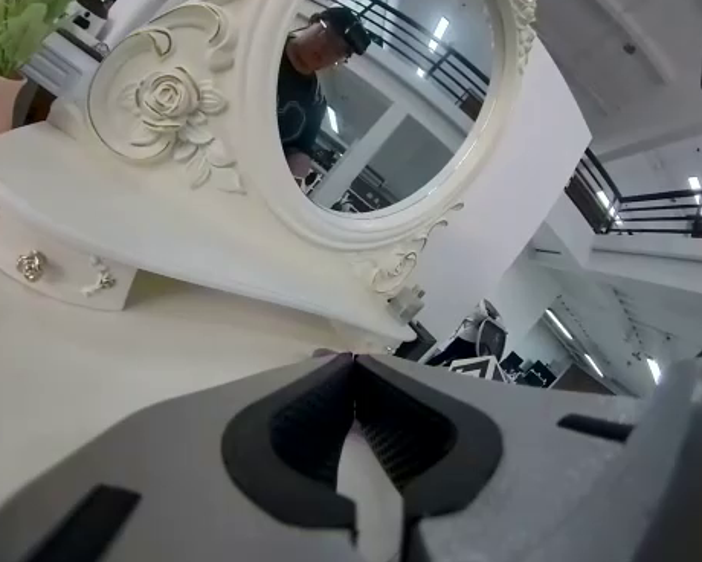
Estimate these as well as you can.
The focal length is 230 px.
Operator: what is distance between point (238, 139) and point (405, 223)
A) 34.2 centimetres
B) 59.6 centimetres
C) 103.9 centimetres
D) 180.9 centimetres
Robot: A) 34.2 centimetres
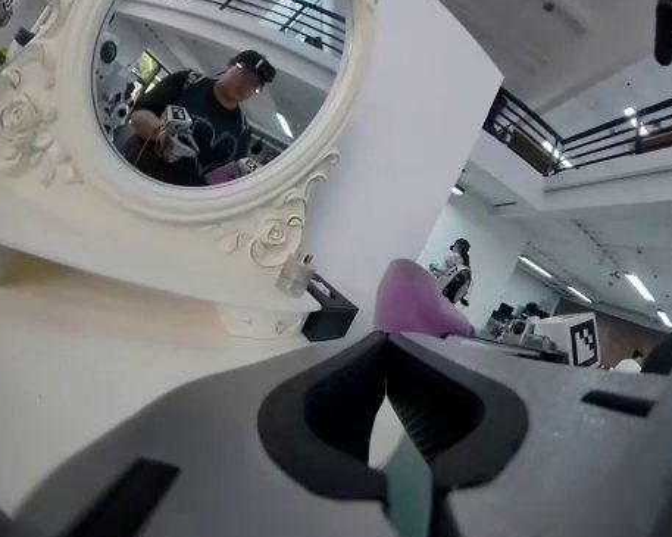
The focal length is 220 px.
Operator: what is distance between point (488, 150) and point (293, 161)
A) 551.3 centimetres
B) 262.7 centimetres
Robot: B) 262.7 centimetres
